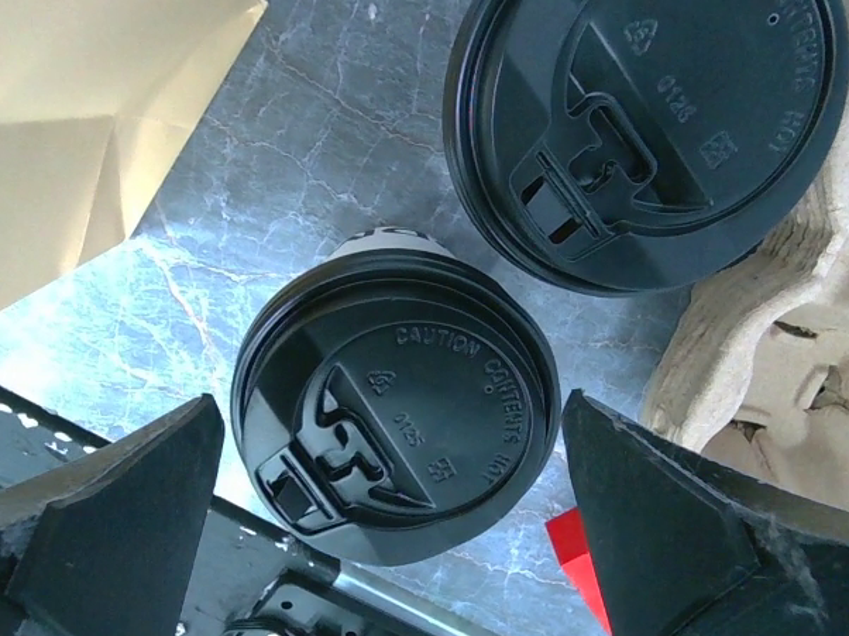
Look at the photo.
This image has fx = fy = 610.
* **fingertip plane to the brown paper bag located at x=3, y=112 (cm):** 3.4
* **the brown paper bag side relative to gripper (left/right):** left
